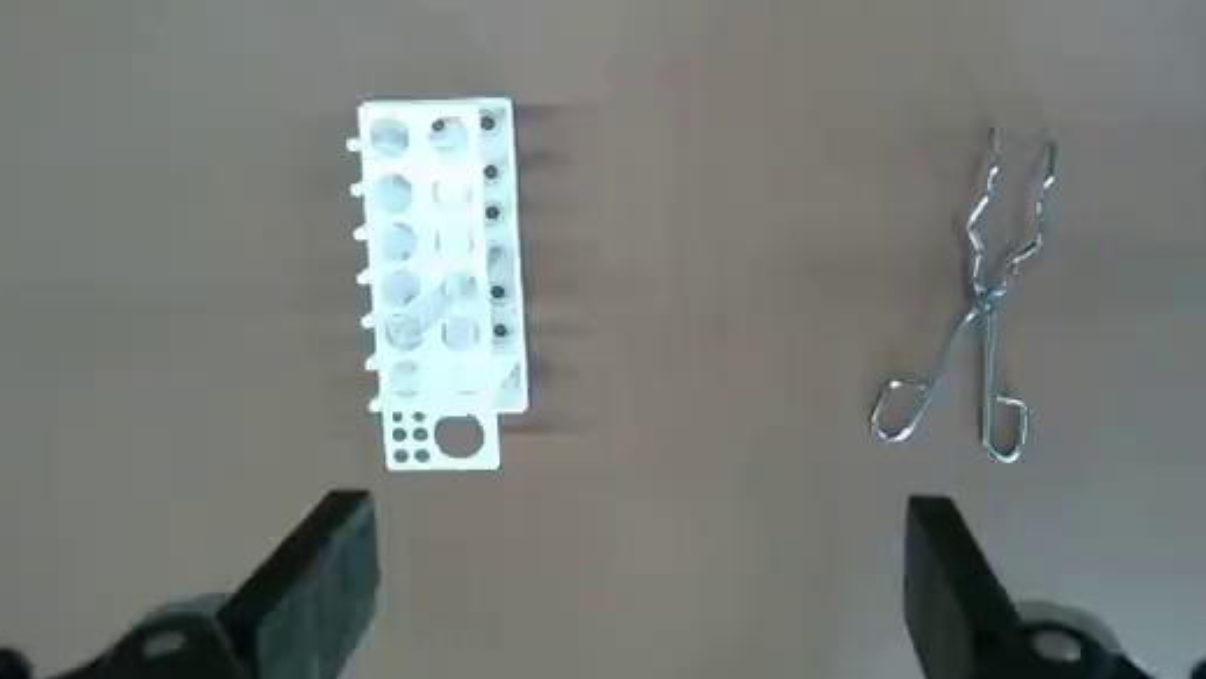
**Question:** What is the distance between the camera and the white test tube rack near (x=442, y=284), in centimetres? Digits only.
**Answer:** 53.4

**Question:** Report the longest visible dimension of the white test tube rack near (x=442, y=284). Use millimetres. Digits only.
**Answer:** 221

